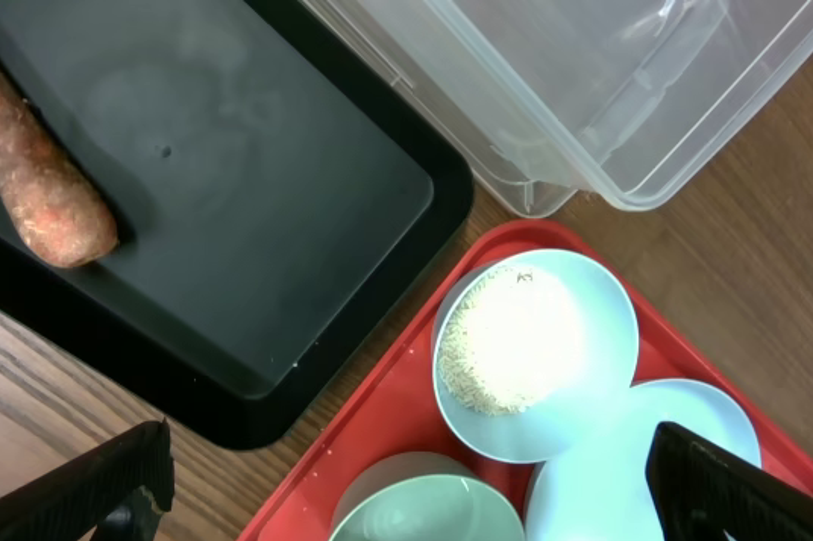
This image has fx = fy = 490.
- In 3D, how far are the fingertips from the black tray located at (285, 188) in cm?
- 19.6 centimetres from the fingertips.
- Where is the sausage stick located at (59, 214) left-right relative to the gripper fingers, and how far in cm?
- Approximately 15.3 centimetres left.
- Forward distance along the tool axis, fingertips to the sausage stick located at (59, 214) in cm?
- 13.0 centimetres along the approach axis.
